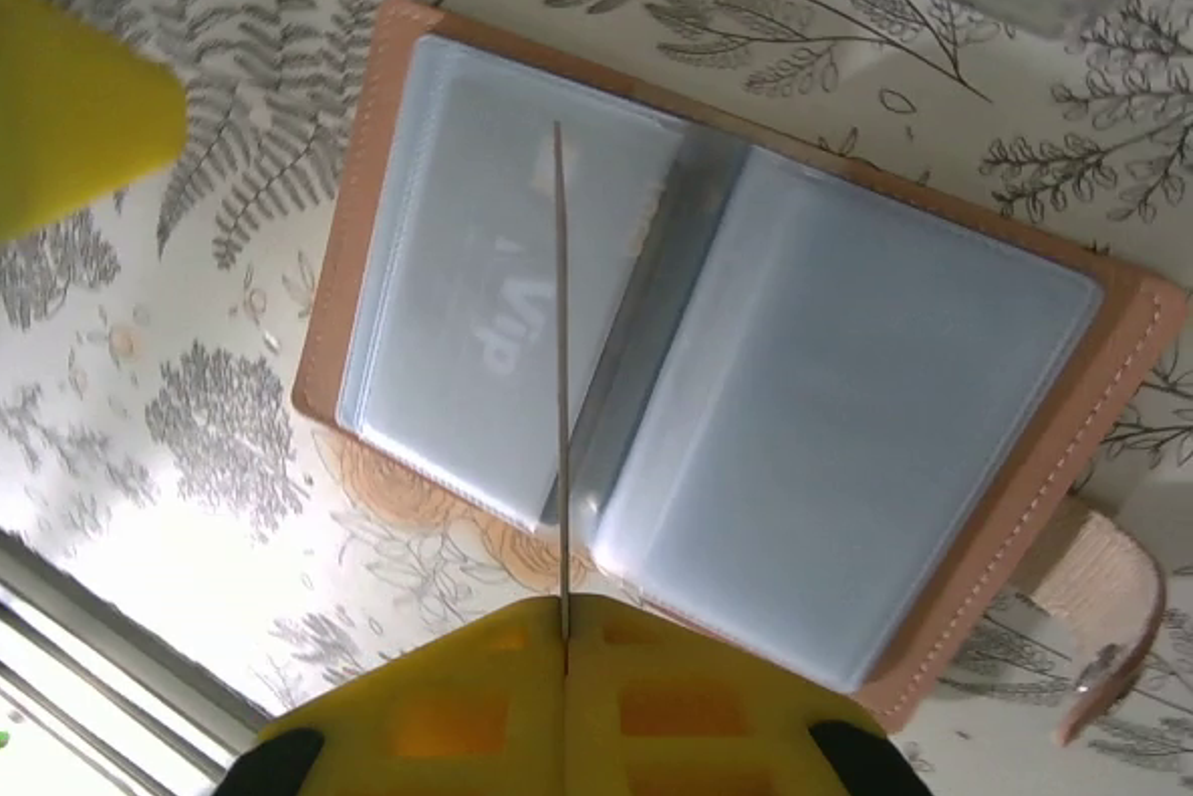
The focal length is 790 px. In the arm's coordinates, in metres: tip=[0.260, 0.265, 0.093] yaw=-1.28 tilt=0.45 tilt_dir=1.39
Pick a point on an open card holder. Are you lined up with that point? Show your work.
Open card holder: at (853, 418)
Spot straight below the gripper: (701, 435)
Error right in the image ≈ 0.028 m
Error up in the image ≈ 0.007 m
Image right, in the arm's axes = (cos(yaw), sin(yaw)) = (cos(-1.28), sin(-1.28)) = (0.287, -0.958)
Image up, in the arm's axes = (-sin(yaw), cos(yaw)) = (0.958, 0.287)
Move = error right × image right + error up × image up = 0.028 × (0.287, -0.958) + 0.007 × (0.958, 0.287) = (0.015, -0.025) m
New position = tip + move = (0.260, 0.265) + (0.015, -0.025) = (0.275, 0.240) m
Length of the move = √(0.015² + (-0.025)²) = 0.029 m
Lined up (within 0.02 m)? 0.029 ≥ 0.02, so no
